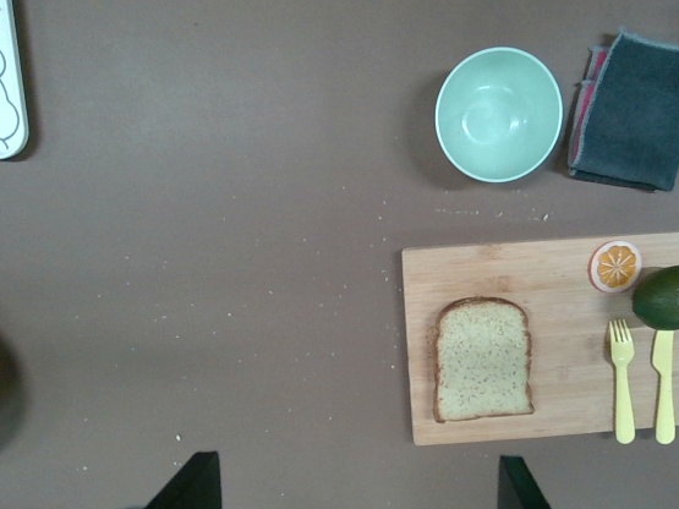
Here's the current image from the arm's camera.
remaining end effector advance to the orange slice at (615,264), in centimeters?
35.7 cm.
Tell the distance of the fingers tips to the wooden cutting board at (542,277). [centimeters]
40.6 cm.
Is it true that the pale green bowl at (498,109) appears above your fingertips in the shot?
Yep.
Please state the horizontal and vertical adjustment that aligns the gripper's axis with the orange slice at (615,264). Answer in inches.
Right 10.1 in, then up 2.0 in.
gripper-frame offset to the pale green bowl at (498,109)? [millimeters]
Right 120 mm, then up 209 mm, then forward 340 mm.
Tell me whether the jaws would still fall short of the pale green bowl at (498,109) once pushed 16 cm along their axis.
Yep.
